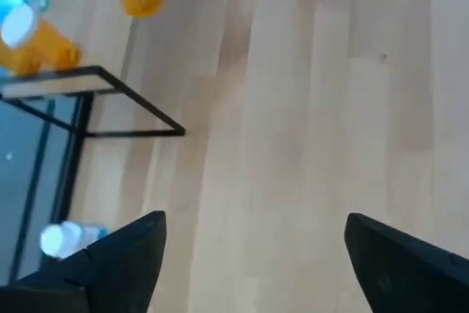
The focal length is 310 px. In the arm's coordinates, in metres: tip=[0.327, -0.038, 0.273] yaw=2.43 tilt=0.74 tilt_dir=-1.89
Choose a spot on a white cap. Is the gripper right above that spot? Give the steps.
White cap: at (21, 20)
Spot straight below the gripper: (317, 263)
Error right in the picture ≈ -0.260 m
Error up in the picture ≈ 0.238 m
Picture right, in the arm's axes = (cos(yaw), sin(yaw)) = (cos(2.43), sin(2.43)) = (-0.757, 0.653)
Picture up, in the arm's axes = (-sin(yaw), cos(yaw)) = (-0.653, -0.757)
Move = error right × picture right + error up × picture up = -0.260 × (-0.757, 0.653) + 0.238 × (-0.653, -0.757) = (0.041, -0.350) m
Target = tip + move = (0.327, -0.038) + (0.041, -0.350) = (0.368, -0.388) m
Distance to move = √(0.041² + (-0.350)²) = 0.352 m
Lined up (within 0.02 m)? 0.352 ≥ 0.02, so no
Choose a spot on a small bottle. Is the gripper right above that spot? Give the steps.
Small bottle: at (68, 236)
Spot straight below the gripper: (317, 263)
Error right in the picture ≈ -0.316 m
Error up in the picture ≈ 0.038 m
Picture right, in the arm's axes = (cos(yaw), sin(yaw)) = (cos(2.43), sin(2.43)) = (-0.757, 0.653)
Picture up, in the arm's axes = (-sin(yaw), cos(yaw)) = (-0.653, -0.757)
Move = error right × picture right + error up × picture up = -0.316 × (-0.757, 0.653) + 0.038 × (-0.653, -0.757) = (0.214, -0.235) m
Target = tip + move = (0.327, -0.038) + (0.214, -0.235) = (0.541, -0.273) m
Distance to move = √(0.214² + (-0.235)²) = 0.318 m
Lined up (within 0.02 m)? 0.318 ≥ 0.02, so no
